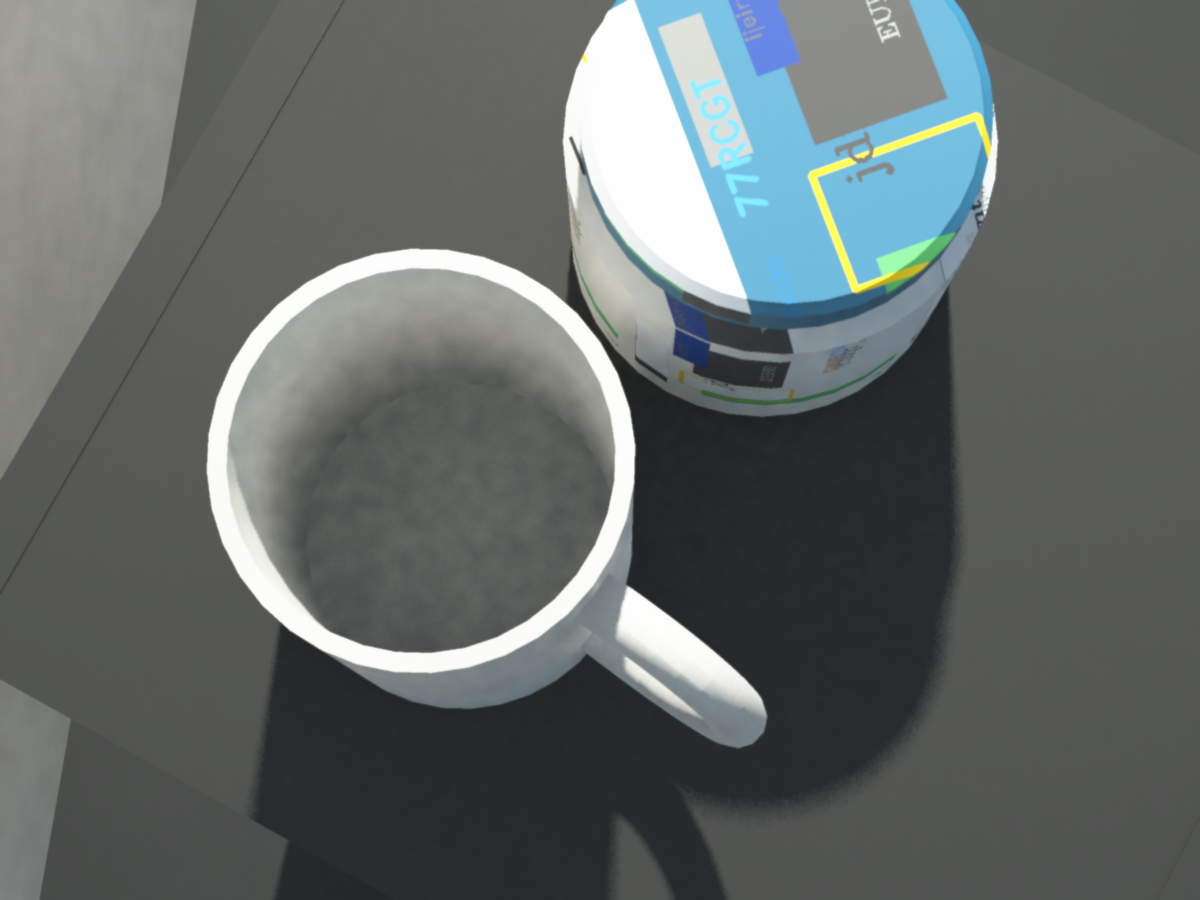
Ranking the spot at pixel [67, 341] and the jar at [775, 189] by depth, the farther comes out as the spot at pixel [67, 341].
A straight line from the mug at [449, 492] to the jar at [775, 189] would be 4.6 inches long.
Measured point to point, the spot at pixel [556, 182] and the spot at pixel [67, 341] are 23.6 inches apart.
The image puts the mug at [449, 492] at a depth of 21.1 inches.
